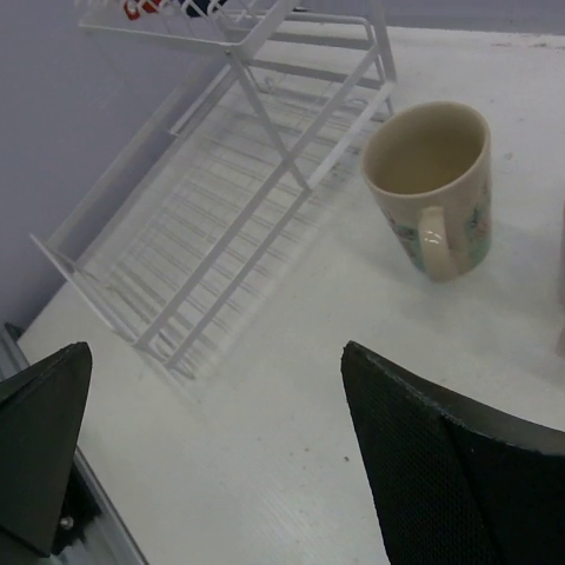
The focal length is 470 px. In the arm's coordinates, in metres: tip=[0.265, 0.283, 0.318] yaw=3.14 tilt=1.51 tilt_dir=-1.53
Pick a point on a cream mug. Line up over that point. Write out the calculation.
Cream mug: pixel (426, 161)
Going straight down, the gripper lands at: (417, 503)
Error right in the image ≈ 0.088 m
Error up in the image ≈ 0.242 m
Image right, in the arm's axes = (cos(yaw), sin(yaw)) = (cos(3.14), sin(3.14)) = (-1.000, 0.002)
Image up, in the arm's axes = (-sin(yaw), cos(yaw)) = (-0.002, -1.000)
Move = error right × image right + error up × image up = 0.088 × (-1.000, 0.002) + 0.242 × (-0.002, -1.000) = (-0.088, -0.242) m
Target = tip + move = (0.265, 0.283) + (-0.088, -0.242) = (0.177, 0.041) m
Distance to move = √((-0.088)² + (-0.242)²) = 0.258 m
Lined up before moving (within 0.02 m)? 0.258 ≥ 0.02, so no
